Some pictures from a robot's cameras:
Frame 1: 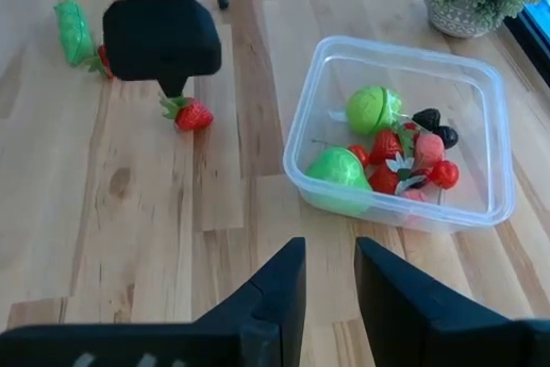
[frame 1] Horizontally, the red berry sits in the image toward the right.
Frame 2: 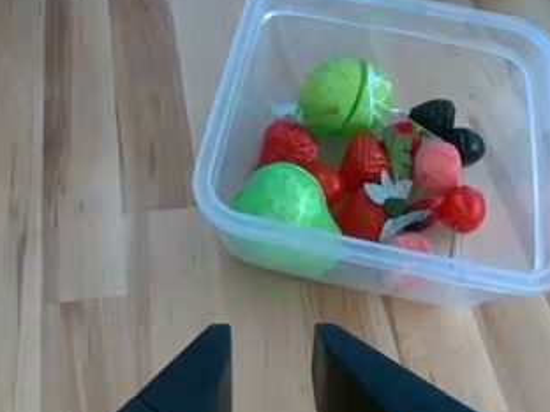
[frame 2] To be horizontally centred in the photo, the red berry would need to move left.
